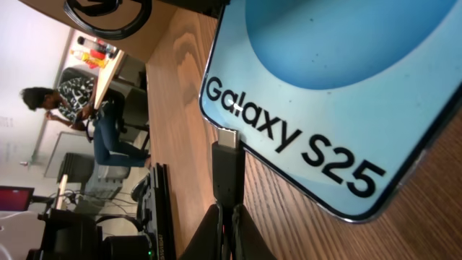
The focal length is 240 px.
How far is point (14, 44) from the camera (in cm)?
169.0
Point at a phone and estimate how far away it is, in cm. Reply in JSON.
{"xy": [333, 76], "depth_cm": 5.6}
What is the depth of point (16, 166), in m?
2.320
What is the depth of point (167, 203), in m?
0.364
